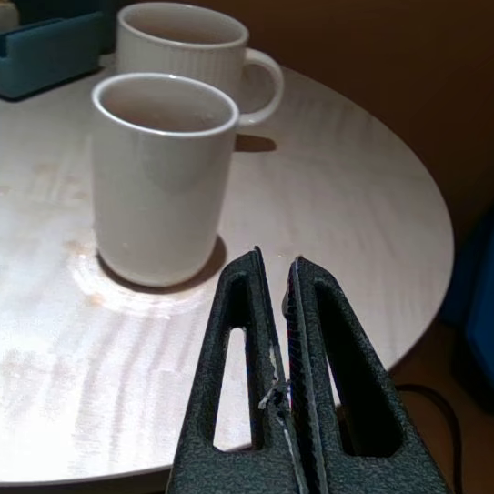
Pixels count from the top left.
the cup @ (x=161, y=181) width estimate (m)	0.068
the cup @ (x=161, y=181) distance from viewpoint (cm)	27.6
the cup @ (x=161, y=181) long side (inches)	4.6
